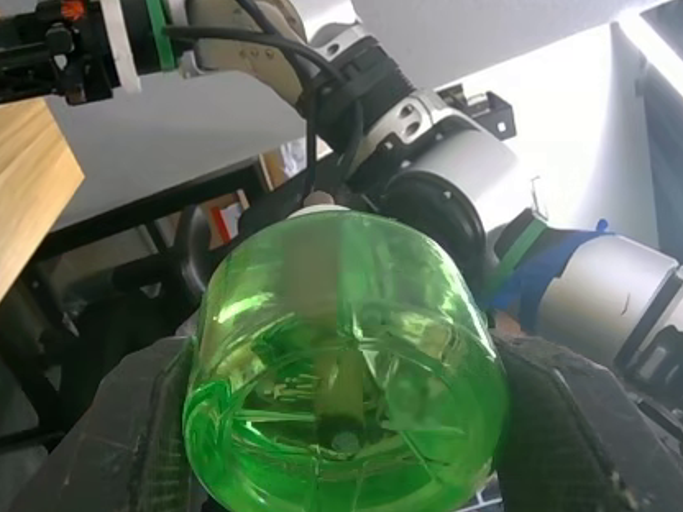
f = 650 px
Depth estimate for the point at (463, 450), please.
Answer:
Roughly 0.084 m.
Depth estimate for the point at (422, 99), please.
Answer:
Roughly 0.341 m.
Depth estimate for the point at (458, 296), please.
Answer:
Roughly 0.092 m.
